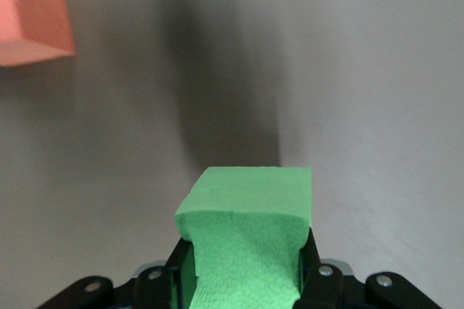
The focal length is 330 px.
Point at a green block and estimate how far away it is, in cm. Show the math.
Pixel: (244, 217)
Opposite edges: (193, 245), (302, 245)
Apparent span = 302 - 193 = 109 px
Actual span ~ 4.6 cm
Depth = focal length * actual span / apparent span = 330 * 4.6 / 109 = 13.9 cm
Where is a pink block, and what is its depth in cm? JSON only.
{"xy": [36, 33], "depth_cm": 22.7}
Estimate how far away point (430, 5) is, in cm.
24.2
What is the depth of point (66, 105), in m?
0.271
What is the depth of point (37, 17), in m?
0.230
